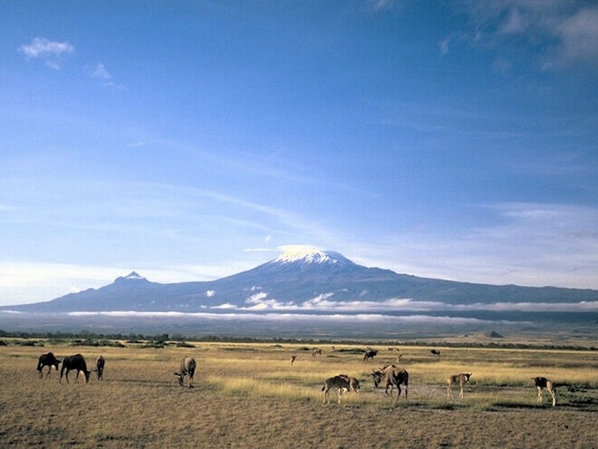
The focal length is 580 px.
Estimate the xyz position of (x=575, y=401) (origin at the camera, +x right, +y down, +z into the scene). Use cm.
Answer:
(1213, 774, 2577)

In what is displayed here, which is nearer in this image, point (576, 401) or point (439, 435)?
point (439, 435)

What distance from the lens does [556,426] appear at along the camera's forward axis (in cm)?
1934

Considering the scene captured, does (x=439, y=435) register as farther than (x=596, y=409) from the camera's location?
No

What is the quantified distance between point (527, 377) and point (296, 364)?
55.9ft

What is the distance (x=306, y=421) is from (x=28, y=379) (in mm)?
17323

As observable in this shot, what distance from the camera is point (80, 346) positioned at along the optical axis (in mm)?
67415

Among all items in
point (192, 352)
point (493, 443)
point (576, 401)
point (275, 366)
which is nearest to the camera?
point (493, 443)

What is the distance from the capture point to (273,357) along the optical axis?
55707 millimetres

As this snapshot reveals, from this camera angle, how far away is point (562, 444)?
1688 cm

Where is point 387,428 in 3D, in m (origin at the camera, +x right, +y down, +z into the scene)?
(2.80, 6.44, 18.42)

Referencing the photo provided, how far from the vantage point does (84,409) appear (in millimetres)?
20608

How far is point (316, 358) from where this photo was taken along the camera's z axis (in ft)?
178

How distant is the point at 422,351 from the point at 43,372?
53862mm

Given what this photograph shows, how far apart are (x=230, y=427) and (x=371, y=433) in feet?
14.3

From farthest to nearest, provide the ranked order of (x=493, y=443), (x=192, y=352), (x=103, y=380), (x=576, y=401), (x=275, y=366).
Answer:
(x=192, y=352), (x=275, y=366), (x=103, y=380), (x=576, y=401), (x=493, y=443)

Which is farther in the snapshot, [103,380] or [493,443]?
[103,380]

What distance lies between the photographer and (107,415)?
19694mm

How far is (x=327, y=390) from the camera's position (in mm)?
23324

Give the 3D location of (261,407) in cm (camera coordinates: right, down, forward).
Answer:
(-140, 686, 2174)

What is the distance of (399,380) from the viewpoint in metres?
25.1

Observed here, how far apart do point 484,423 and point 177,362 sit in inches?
1164

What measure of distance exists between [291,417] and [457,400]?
8.68 metres
